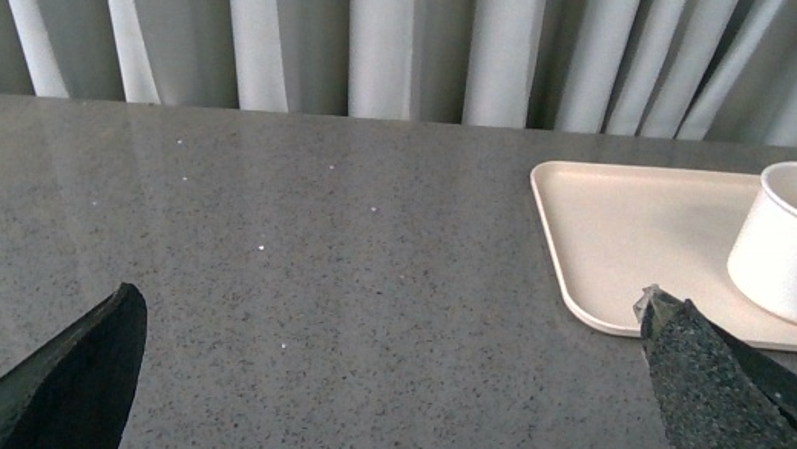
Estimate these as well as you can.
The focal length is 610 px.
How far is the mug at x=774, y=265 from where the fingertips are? around 410 mm
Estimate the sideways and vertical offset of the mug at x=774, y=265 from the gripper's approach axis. 282 mm to the right, 179 mm down
